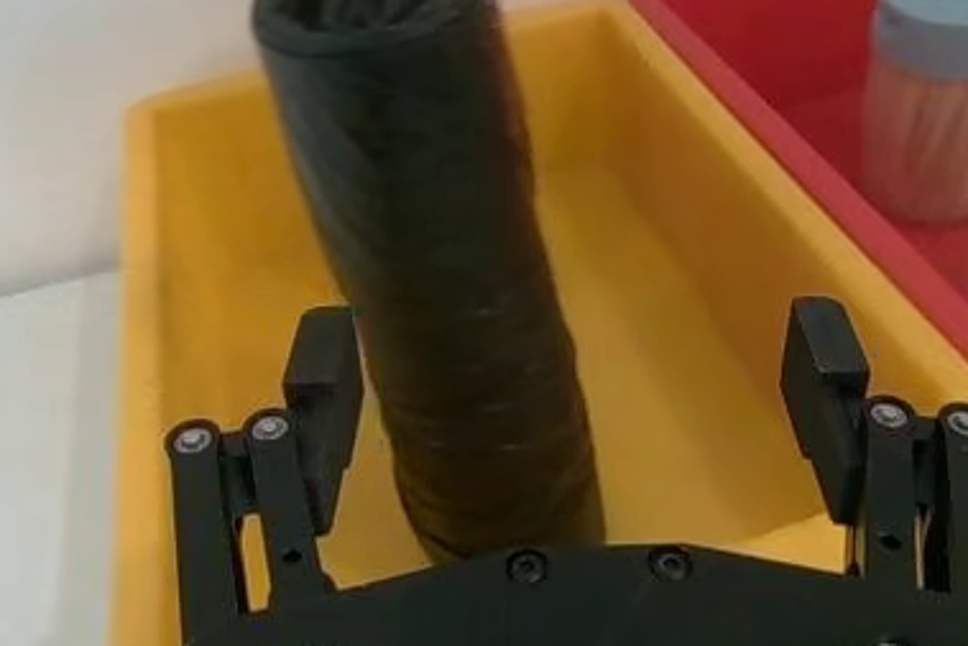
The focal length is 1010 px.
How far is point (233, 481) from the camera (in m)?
0.146
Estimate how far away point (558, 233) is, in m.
0.372
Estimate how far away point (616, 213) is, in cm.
37.6
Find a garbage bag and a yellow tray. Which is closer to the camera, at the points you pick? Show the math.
Garbage bag: at (422, 264), depth ≈ 18.2 cm
Yellow tray: at (192, 391), depth ≈ 27.2 cm
Compare the depths: 18.2 < 27.2
Closer to the camera: garbage bag
